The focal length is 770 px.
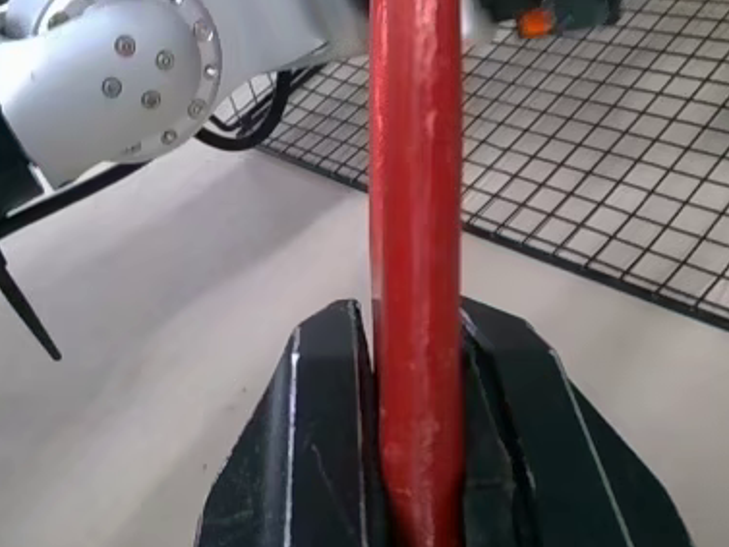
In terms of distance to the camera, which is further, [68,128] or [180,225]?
[180,225]

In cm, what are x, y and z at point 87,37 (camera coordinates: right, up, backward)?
(-7.0, 6.0, -18.8)

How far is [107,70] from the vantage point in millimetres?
192

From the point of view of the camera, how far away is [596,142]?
293 mm

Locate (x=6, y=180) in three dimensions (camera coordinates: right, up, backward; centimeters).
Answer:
(-9.6, 2.5, -19.8)

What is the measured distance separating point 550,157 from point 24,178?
7.43 inches

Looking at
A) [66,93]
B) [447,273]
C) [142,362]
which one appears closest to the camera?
[447,273]

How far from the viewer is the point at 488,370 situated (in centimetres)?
7.7

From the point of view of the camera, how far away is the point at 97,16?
18.9 centimetres

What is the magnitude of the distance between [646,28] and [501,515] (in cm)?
31.4

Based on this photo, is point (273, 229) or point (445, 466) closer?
point (445, 466)

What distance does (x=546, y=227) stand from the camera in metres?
0.271

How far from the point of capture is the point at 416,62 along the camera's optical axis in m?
0.063

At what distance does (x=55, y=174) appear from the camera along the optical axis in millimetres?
201

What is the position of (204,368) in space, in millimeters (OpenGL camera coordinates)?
(-60, -35, -281)

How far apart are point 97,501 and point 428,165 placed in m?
0.230

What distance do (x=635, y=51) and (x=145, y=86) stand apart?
21.4 cm

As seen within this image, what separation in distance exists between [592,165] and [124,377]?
0.636ft

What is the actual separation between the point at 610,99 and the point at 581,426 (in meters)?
0.263

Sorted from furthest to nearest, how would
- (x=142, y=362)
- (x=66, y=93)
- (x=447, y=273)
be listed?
(x=142, y=362), (x=66, y=93), (x=447, y=273)

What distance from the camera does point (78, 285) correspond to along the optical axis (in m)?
0.341

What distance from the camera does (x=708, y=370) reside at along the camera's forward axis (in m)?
0.216

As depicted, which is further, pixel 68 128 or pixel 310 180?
pixel 310 180
